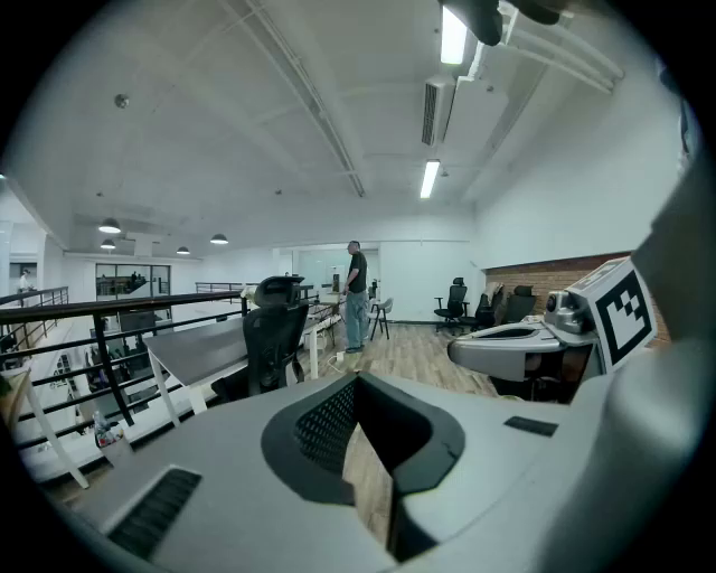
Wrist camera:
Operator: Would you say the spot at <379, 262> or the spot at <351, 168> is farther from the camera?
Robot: the spot at <379, 262>
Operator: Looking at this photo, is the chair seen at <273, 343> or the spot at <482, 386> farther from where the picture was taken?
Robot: the spot at <482, 386>
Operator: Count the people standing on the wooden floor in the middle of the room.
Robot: There is one person standing there.
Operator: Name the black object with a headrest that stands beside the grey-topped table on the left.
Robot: It is an office chair.
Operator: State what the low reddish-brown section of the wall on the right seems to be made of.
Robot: Brick.
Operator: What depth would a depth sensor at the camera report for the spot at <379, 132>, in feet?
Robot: roughly 6.8 feet
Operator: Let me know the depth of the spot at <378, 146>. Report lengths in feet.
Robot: roughly 7.8 feet
